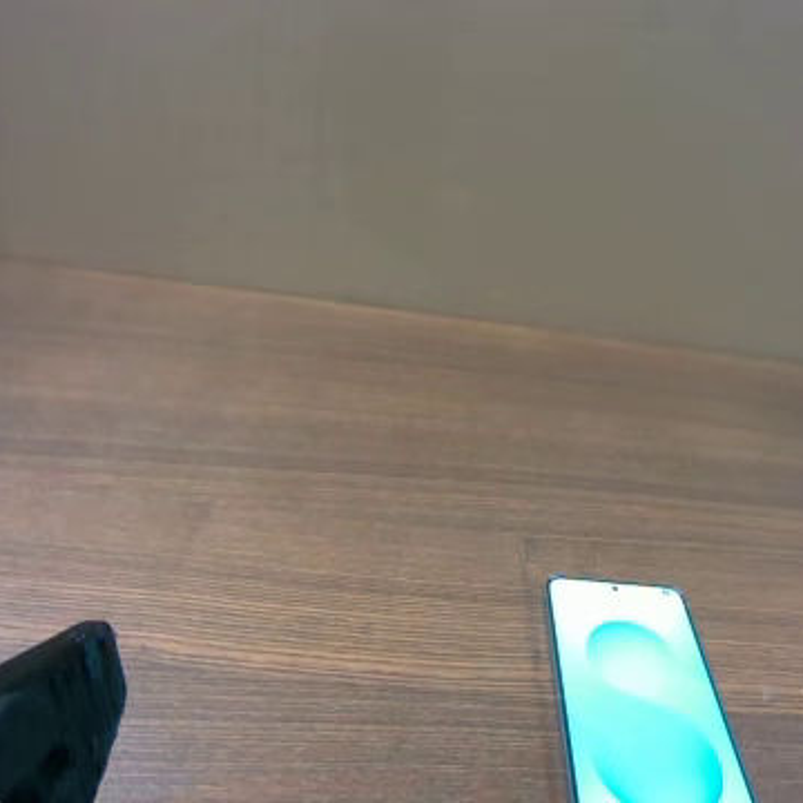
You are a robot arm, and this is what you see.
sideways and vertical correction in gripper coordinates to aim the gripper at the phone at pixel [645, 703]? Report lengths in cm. 7 cm right / 17 cm down
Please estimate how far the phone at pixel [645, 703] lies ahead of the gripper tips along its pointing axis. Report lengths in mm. 142 mm
